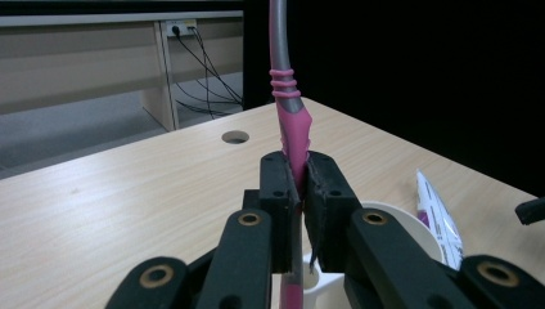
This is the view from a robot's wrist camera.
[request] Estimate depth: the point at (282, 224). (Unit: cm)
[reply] 7.7 centimeters, roughly.
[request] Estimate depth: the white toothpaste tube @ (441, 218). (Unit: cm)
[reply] 31.6 centimeters, roughly.
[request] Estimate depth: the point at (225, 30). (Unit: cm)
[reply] 170.7 centimeters, roughly.
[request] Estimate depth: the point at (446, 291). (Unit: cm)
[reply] 4.8 centimeters, roughly.
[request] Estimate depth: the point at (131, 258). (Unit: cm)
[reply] 28.2 centimeters, roughly.
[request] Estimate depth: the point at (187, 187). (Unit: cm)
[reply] 38.1 centimeters, roughly.
